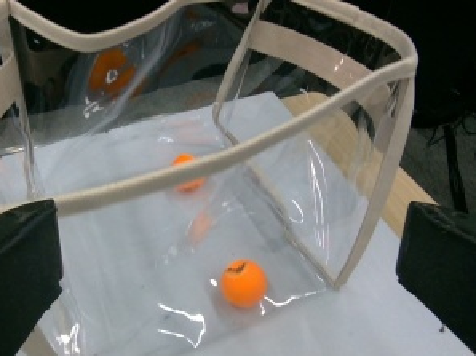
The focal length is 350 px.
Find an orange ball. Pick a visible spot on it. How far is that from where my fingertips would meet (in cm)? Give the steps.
Where the fingertips would meet: at (226, 217), depth ≈ 11.2 cm
Orange ball: at (243, 278), depth ≈ 29.4 cm
Forward = object depth - fingertip depth = 29.4 - 11.2 = 18.2 cm
Right of the fingertips ≈ 2.9 cm
Down from the fingertips ≈ 6.5 cm
Total distance = sqrt(forward^2 + right^2 + down^2) = sqrt(18.2^2 + 2.9^2 + 6.5^2) = 19.5 cm
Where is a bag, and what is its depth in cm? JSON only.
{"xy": [203, 123], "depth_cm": 45.5}
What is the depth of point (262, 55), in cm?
32.7
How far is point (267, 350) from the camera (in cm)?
28.8
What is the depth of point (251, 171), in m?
0.41
